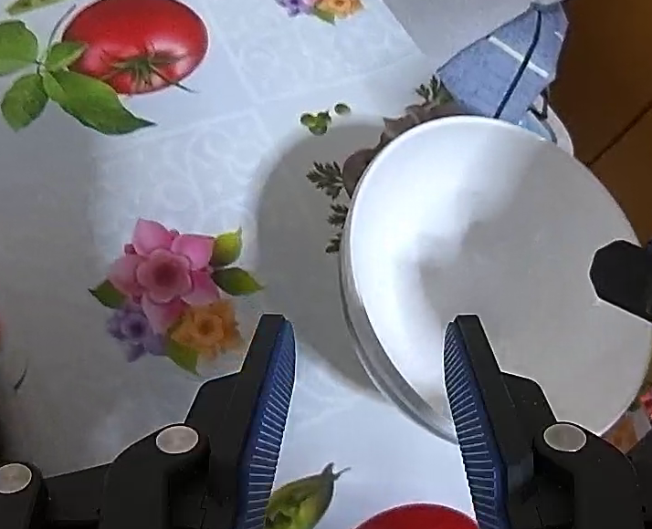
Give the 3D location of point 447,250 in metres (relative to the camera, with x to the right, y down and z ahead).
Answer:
(0.043, -0.005, 0.196)

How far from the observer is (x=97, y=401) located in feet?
0.561

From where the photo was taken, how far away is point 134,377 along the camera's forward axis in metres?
0.178

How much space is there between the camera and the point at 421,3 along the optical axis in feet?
1.737

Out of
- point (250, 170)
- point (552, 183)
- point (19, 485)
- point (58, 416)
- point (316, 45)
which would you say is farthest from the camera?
point (316, 45)

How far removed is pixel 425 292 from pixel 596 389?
68mm

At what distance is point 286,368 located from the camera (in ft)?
0.377

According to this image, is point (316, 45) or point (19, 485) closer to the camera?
point (19, 485)

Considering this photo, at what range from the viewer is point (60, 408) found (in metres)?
0.167

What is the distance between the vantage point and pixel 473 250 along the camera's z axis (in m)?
0.198

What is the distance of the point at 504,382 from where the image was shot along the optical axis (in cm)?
9.5

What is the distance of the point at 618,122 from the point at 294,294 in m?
0.860

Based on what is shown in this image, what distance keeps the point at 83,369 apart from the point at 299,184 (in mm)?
110

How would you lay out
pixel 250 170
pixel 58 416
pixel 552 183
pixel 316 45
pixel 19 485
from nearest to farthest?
pixel 19 485
pixel 58 416
pixel 552 183
pixel 250 170
pixel 316 45

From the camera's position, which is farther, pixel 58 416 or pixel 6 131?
pixel 6 131

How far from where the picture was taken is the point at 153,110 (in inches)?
8.64

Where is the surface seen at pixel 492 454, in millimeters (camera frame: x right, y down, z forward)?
(25, 30, 80)

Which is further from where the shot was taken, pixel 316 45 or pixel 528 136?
pixel 316 45

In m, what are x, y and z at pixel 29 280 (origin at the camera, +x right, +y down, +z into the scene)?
(-0.104, 0.008, 0.179)

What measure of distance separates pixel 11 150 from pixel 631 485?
0.223m

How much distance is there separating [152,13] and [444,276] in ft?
0.594

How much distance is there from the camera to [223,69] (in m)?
0.237

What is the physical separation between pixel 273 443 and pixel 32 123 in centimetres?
17.4
